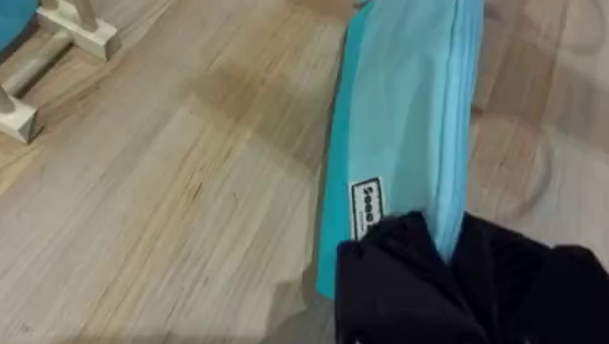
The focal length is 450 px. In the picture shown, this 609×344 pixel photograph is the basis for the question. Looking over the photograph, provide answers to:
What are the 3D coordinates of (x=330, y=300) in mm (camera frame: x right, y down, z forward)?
(15, 71, 246)

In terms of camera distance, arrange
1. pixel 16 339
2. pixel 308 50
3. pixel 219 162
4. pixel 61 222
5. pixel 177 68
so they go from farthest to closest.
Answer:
pixel 308 50 > pixel 177 68 > pixel 219 162 > pixel 61 222 > pixel 16 339

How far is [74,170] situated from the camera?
249 millimetres

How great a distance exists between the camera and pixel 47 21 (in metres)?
0.27

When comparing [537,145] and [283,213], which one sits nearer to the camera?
[283,213]

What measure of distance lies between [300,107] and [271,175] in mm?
54

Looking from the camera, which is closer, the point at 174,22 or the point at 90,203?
the point at 90,203

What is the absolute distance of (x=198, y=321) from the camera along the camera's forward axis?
0.749 ft

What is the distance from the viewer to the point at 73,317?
0.716ft

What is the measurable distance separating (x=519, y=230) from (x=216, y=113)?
8.26 inches

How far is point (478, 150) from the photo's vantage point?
0.31 m

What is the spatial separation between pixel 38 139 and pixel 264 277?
0.14 m

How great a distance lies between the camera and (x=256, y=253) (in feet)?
0.82

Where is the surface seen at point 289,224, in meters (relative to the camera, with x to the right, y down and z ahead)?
(-0.008, 0.030, 0.260)

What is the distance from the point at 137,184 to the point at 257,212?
0.219ft

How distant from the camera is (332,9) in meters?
0.34

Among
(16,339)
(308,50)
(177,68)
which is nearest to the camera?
(16,339)

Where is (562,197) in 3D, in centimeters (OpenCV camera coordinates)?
(18.3, 1.8, 30.9)

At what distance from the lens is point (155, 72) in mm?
285

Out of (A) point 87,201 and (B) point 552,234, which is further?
(B) point 552,234

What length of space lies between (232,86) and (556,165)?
0.777 ft

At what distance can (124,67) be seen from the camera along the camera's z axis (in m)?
0.28

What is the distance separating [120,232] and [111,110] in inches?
2.91
